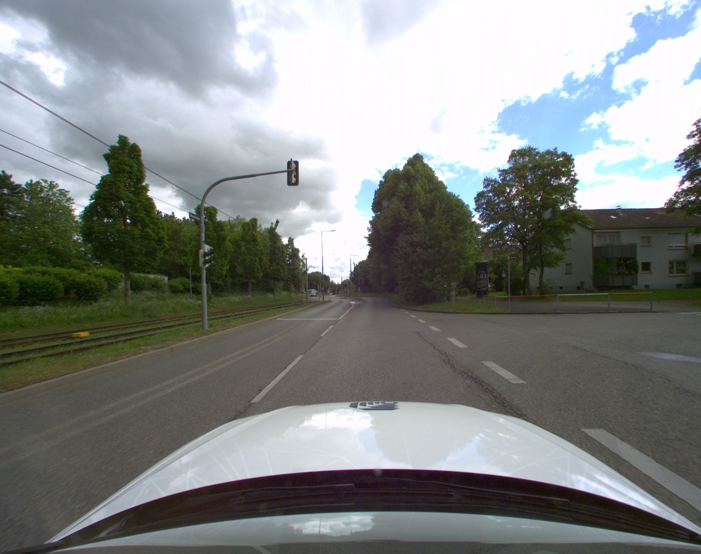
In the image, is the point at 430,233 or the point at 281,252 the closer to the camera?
the point at 430,233

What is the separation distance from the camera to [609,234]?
28.0 metres

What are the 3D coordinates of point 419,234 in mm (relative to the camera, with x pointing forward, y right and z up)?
(25128, 5965, 3560)

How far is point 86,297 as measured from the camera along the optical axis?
22.2m

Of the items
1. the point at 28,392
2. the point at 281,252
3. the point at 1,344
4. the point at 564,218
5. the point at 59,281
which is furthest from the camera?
the point at 281,252

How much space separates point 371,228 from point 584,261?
856 inches

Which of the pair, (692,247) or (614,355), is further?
(692,247)

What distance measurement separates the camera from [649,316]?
1260cm

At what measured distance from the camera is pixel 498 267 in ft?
153

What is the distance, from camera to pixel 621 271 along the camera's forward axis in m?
25.8

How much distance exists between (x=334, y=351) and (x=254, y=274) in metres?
34.0

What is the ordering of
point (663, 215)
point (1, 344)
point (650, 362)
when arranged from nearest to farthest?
1. point (650, 362)
2. point (1, 344)
3. point (663, 215)

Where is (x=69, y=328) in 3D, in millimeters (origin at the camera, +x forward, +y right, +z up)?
(15187, -13471, -2485)

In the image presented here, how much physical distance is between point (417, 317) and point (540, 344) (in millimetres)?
8547

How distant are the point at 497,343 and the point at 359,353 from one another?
151 inches

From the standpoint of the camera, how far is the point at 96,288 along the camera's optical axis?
22.5 meters

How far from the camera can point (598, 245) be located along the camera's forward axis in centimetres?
2746

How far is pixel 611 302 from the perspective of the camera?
64.1ft

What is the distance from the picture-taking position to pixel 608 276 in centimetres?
2611

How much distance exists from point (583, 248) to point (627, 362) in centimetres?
2990

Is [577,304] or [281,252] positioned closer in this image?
[577,304]

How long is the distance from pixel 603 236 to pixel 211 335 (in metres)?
35.3

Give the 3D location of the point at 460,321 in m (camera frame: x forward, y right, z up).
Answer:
(13.62, 5.19, -2.06)
